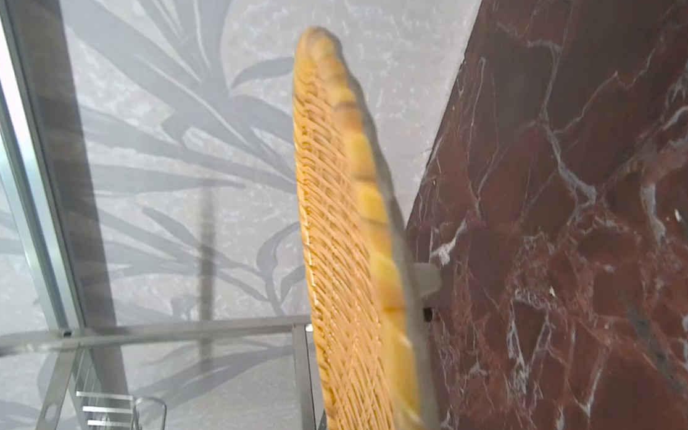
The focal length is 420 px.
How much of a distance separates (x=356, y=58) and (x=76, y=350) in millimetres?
352

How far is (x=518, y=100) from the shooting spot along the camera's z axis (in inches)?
12.79

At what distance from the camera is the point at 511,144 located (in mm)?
331

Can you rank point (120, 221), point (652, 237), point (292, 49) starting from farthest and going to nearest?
1. point (120, 221)
2. point (292, 49)
3. point (652, 237)

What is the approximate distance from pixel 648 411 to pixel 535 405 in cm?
9.6

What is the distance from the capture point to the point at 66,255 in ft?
1.69

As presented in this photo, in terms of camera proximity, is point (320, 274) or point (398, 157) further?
point (398, 157)

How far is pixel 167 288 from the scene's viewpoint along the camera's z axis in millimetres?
602

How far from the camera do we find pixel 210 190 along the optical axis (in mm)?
522

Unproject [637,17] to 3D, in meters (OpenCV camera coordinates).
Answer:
(0.170, -0.108, 0.220)

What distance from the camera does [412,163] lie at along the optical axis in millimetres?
521

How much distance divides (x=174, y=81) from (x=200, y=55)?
0.119ft

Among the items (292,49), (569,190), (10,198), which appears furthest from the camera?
(10,198)

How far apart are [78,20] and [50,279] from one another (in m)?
0.27

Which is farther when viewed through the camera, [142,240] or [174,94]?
[142,240]

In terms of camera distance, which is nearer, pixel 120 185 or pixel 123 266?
pixel 120 185

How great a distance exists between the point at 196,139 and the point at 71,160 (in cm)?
11.6

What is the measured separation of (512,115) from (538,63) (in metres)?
0.04

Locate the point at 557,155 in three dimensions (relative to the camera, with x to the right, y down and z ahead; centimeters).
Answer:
(15.3, -4.0, 27.7)

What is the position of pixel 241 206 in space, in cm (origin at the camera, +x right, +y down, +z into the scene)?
(-11.7, -0.8, 54.0)

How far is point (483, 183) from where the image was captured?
367 mm

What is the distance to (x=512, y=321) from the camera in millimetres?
315

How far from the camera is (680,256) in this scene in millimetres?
184
